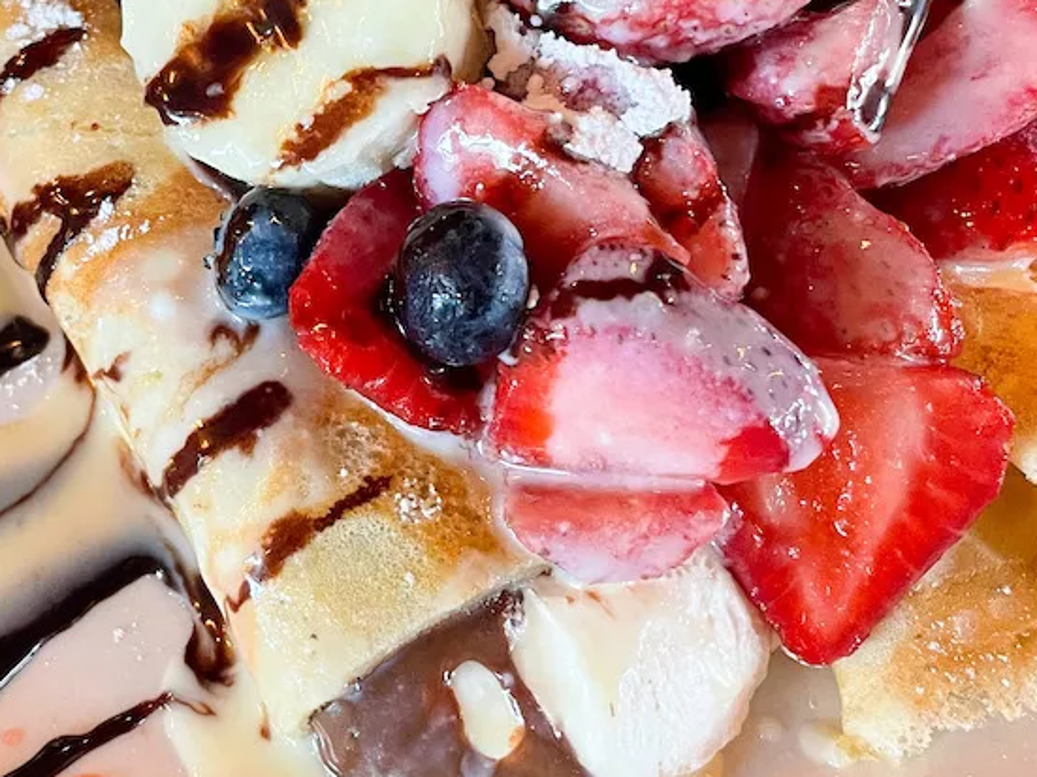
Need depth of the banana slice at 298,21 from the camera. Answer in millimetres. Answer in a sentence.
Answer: The estimated depth of the banana slice at 298,21 from the camera is 196mm.
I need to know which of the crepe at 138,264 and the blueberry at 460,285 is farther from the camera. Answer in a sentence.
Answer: Of the crepe at 138,264 and the blueberry at 460,285, the one farther from the camera is the crepe.
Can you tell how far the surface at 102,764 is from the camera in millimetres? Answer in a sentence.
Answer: From the lens, the surface at 102,764 is about 193mm away.
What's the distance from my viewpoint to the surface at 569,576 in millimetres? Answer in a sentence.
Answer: The range from the camera to the surface at 569,576 is 187mm.
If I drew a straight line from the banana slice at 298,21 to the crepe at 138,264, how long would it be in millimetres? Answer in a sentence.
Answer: Between the banana slice at 298,21 and the crepe at 138,264, the distance is 32mm.
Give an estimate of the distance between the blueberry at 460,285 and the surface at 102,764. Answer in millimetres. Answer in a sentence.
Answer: The direct distance between the blueberry at 460,285 and the surface at 102,764 works out to 59mm.
